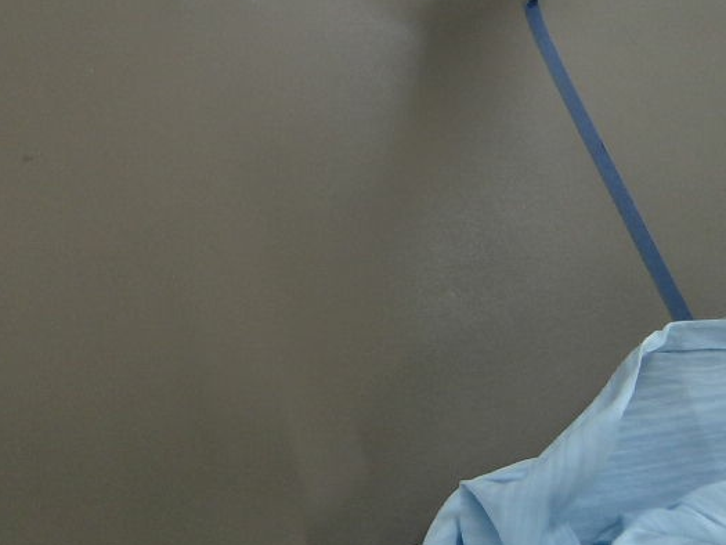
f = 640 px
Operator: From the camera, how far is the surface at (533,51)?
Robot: About 36.1 cm
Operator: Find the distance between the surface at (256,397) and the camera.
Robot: About 26.1 cm
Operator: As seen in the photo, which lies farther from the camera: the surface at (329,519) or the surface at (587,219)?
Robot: The surface at (587,219)
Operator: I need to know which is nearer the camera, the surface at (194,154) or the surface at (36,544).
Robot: The surface at (36,544)
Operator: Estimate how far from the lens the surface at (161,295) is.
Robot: About 27.4 cm
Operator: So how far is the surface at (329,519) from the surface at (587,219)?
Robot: About 18.6 cm
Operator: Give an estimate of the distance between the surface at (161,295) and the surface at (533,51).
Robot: About 24.2 cm
